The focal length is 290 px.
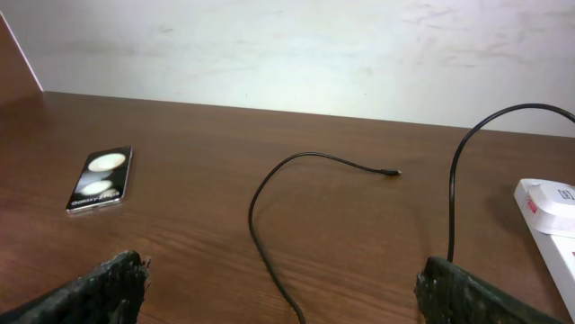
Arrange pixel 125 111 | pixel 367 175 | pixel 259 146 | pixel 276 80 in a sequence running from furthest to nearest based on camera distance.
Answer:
pixel 125 111, pixel 276 80, pixel 259 146, pixel 367 175

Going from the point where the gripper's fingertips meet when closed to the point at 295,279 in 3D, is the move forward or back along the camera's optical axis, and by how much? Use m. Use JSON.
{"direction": "forward", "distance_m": 0.188}

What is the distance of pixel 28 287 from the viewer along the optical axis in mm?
290

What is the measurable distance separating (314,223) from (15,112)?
2.798 feet

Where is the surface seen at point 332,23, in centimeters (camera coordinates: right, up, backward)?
(8.9, 25.6, -54.2)

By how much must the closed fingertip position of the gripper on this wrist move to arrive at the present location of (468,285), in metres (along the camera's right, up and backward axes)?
(0.046, 0.004, 0.023)

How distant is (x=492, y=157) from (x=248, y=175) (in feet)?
1.27

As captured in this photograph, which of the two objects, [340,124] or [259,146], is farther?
[340,124]

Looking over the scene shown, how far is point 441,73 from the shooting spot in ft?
1.72

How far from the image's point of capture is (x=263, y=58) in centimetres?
62.0

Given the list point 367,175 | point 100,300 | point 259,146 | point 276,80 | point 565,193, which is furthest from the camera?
point 276,80

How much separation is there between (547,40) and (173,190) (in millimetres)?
616

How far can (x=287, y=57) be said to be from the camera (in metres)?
0.60

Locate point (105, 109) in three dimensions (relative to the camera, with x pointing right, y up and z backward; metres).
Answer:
(-0.457, 0.132, -0.739)

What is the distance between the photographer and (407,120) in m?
0.58

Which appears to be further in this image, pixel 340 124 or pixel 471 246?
pixel 340 124

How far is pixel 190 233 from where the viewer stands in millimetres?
344

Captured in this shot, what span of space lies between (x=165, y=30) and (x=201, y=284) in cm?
59.7

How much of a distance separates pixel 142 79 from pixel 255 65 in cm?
33.1

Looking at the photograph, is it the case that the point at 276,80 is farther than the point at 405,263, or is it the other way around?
the point at 276,80

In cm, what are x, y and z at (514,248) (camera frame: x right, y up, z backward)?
(24.0, -9.1, -30.2)

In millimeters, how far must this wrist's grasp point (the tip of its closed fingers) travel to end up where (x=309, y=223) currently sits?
259

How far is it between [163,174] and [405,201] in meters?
0.36

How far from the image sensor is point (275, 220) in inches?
14.05

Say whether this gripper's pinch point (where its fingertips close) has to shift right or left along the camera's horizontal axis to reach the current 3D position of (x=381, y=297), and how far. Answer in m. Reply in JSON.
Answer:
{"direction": "right", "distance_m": 0.088}

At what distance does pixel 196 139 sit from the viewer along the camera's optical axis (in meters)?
0.56

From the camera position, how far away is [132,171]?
0.47m
